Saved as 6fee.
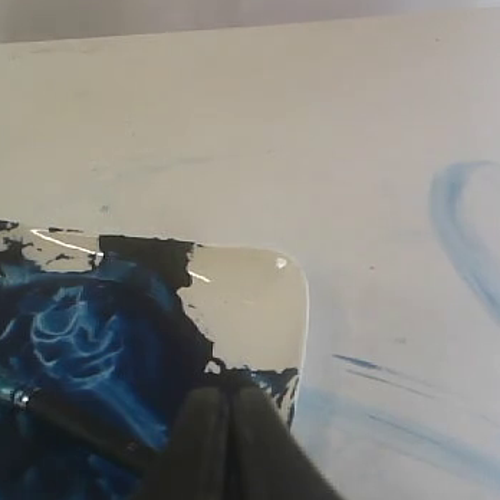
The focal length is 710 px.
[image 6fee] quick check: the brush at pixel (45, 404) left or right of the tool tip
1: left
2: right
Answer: 1
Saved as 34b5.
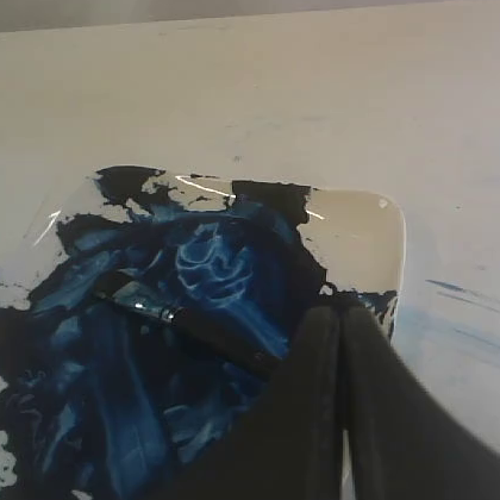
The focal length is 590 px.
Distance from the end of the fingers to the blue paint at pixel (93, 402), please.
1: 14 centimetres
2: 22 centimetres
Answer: 2
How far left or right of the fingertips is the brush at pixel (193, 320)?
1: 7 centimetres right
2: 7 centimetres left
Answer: 2
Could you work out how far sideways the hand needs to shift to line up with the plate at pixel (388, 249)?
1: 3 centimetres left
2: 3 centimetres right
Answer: 2
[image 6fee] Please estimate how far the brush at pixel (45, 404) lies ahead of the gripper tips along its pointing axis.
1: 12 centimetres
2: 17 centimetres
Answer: 2
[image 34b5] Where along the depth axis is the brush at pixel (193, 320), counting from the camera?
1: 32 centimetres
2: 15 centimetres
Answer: 1
